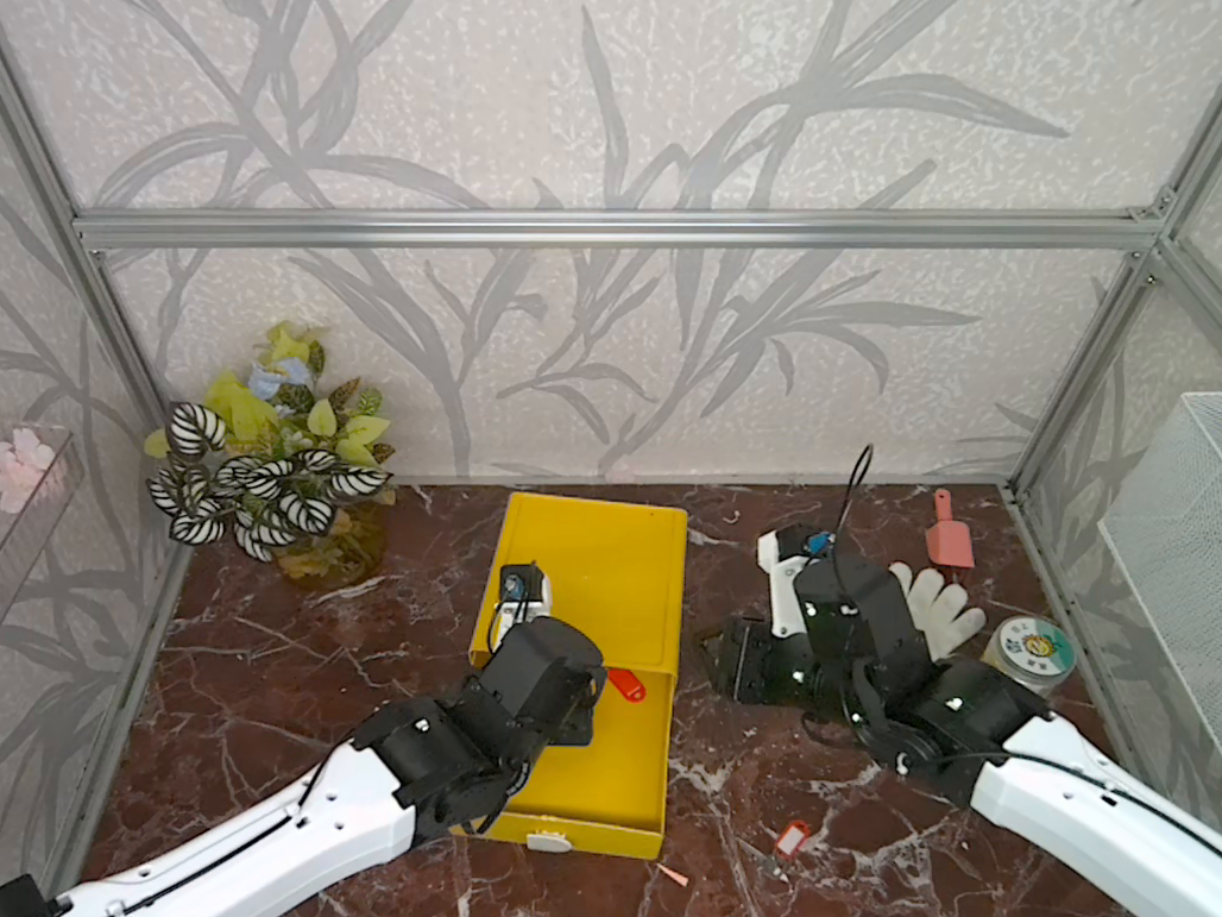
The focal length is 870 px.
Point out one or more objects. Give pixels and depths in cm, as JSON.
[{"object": "pink plastic scoop", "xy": [951, 546], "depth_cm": 113.2}]
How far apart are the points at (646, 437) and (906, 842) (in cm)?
61.1
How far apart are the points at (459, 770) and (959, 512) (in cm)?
92.0
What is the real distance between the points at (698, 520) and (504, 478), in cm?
28.4
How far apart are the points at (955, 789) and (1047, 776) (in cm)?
5.8
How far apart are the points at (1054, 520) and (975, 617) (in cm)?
25.8
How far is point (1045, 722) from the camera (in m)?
0.528
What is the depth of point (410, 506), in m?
1.211
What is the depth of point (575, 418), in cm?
119.7
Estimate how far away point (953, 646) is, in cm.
105.8
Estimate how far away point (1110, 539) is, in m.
0.901
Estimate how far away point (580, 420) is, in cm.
119.9
